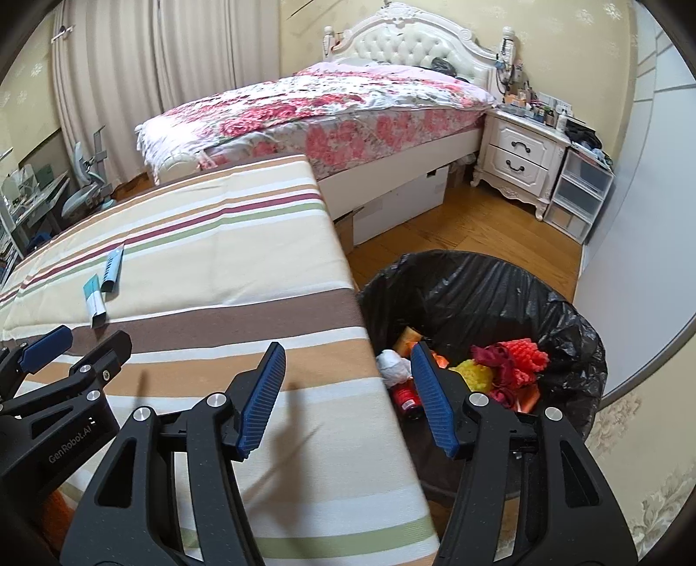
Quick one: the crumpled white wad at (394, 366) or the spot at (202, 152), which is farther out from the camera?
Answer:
the spot at (202, 152)
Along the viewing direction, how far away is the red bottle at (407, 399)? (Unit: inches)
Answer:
~10 in
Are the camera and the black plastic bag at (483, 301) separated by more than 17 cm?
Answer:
yes
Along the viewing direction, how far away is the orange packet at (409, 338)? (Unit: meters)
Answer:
~0.30 m
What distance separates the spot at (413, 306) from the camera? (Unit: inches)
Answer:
~12 in
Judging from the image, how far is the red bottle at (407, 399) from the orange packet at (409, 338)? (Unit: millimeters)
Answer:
~73 mm
